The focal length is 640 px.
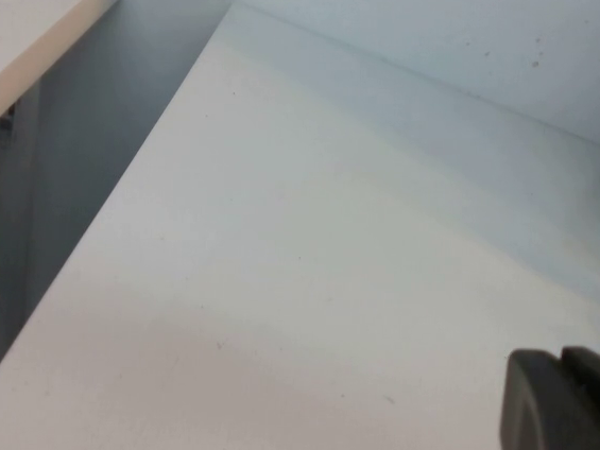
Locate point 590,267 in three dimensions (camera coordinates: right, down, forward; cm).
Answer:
(20.4, 3.0, 45.2)

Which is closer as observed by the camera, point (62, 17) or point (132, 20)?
point (62, 17)

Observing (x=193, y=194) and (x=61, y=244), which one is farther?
(x=61, y=244)

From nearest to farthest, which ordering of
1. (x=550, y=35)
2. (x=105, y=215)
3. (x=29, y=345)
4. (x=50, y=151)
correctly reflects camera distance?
(x=29, y=345) → (x=105, y=215) → (x=550, y=35) → (x=50, y=151)

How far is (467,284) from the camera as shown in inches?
15.28

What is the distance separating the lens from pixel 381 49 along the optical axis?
1.933ft

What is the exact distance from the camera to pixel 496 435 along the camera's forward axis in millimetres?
305

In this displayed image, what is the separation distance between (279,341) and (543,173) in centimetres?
33.0

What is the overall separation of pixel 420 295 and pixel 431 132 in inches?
8.03

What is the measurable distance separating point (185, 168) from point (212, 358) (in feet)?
0.455

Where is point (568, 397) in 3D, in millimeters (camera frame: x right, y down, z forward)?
(38, 24, 90)

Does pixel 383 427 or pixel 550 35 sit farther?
pixel 550 35

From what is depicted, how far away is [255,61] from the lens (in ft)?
1.697

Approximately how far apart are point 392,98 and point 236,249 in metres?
0.267

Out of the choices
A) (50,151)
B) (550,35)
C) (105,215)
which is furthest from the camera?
(50,151)

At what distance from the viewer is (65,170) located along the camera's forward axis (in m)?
0.723

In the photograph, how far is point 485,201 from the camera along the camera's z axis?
0.474 meters

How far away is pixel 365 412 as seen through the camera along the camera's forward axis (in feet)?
0.950

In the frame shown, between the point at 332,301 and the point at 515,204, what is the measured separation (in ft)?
0.706

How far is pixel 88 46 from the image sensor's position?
0.628 m

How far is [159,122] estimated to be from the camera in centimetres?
40.8

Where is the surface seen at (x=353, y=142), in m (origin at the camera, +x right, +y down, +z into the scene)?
(0.039, -0.061, 0.473)

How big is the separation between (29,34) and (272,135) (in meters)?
0.175
